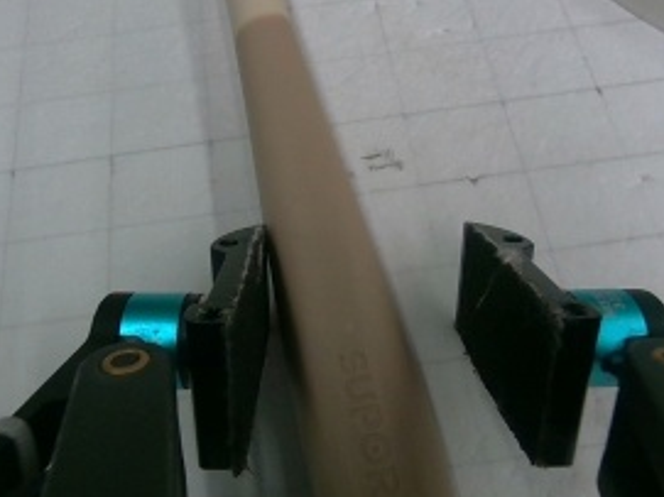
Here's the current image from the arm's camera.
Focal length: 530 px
Estimate the distance from the camera to the handle at 332,260. Give it in centimetres. Round it. Number only.
9

How distant is the point at 363,490 from the handle at 332,260 in centimetres? Round it. Number only.
4

Determine the distance from the point at 312,20 to the point at 189,194. Give it in centimetres. Round it. Number only.
6

Could you figure out which of the point at 189,194 and the point at 363,490 is farther away?
point at 189,194

how far away is the point at 621,419 from the point at 554,361
Give it in centimetres. Round it. Number only.
1

Say which is nearer to the lens: the point at 312,20 or the point at 621,419.
point at 621,419

Distance, the point at 562,392 to the point at 332,368 in centimetres? Round it. Number only.
3

Quick one: depth of the point at 562,392 in centimetres? Round it. Number only.
7

